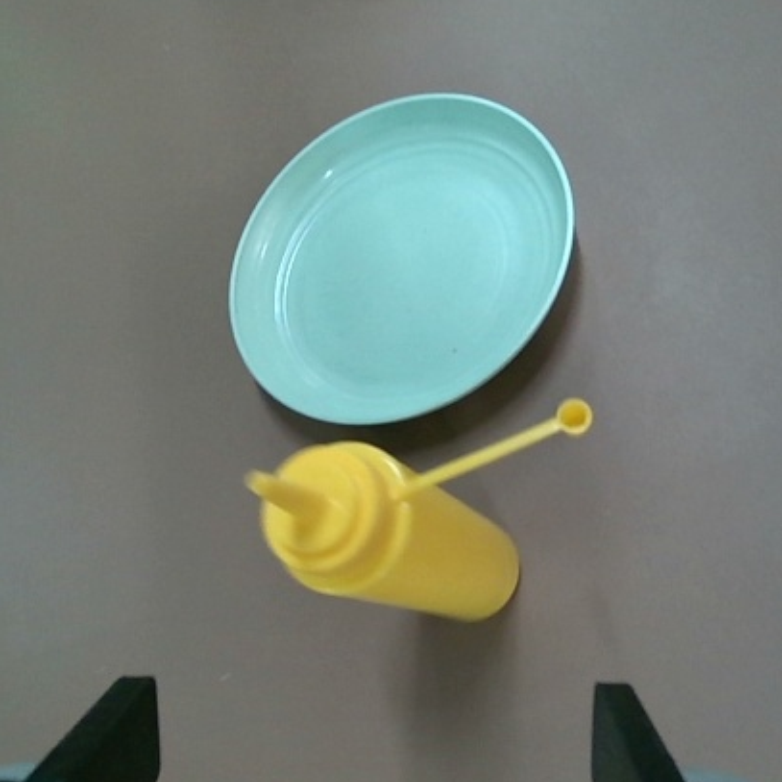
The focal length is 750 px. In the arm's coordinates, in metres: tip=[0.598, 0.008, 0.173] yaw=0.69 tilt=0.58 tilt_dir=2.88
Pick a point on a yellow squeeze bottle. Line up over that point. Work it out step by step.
Yellow squeeze bottle: at (391, 544)
Spot straight below the gripper: (549, 696)
Error right in the picture ~ -0.015 m
Error up in the picture ~ 0.043 m
Picture right, in the arm's axes = (cos(yaw), sin(yaw)) = (cos(0.69), sin(0.69)) = (0.771, 0.637)
Picture up, in the arm's axes = (-sin(yaw), cos(yaw)) = (-0.637, 0.771)
Move = error right * picture right + error up * picture up = -0.015 * (0.771, 0.637) + 0.043 * (-0.637, 0.771) = (-0.039, 0.024) m
Target = tip + move = (0.598, 0.008) + (-0.039, 0.024) = (0.559, 0.032) m
Length of the move = sqrt((-0.039)**2 + 0.024**2) = 0.046 m
Lined up already (within 0.02 m)? 0.046 >= 0.02, so no
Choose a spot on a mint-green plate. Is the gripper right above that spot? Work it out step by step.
Mint-green plate: at (402, 254)
Spot straight below the gripper: (549, 696)
Error right in the picture ~ -0.067 m
Error up in the picture ~ 0.233 m
Picture right, in the arm's axes = (cos(yaw), sin(yaw)) = (cos(0.69), sin(0.69)) = (0.771, 0.637)
Picture up, in the arm's axes = (-sin(yaw), cos(yaw)) = (-0.637, 0.771)
Move = error right * picture right + error up * picture up = -0.067 * (0.771, 0.637) + 0.233 * (-0.637, 0.771) = (-0.200, 0.137) m
Target = tip + move = (0.598, 0.008) + (-0.200, 0.137) = (0.398, 0.145) m
Length of the move = sqrt((-0.200)**2 + 0.137**2) = 0.242 m
Lined up (within 0.02 m)? 0.242 >= 0.02, so no
